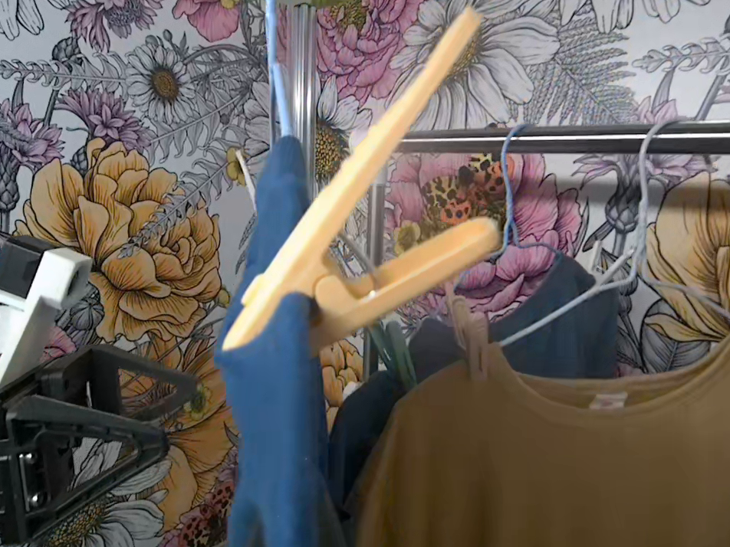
What's the distance to point (133, 437) from the camera position? No need to be exact. Say it as you would aloud.
twenty-seven centimetres
How far is the tan t-shirt at (606, 501) to point (171, 380)? No need to be exact. Say it as you would aloud.
thirty-four centimetres
From where the camera stands, is point (80, 391) or point (411, 424) closer?
point (80, 391)
Depth estimate for the tan t-shirt at (606, 501), please. No need to be exact. Say it as you would aloud.
forty-three centimetres
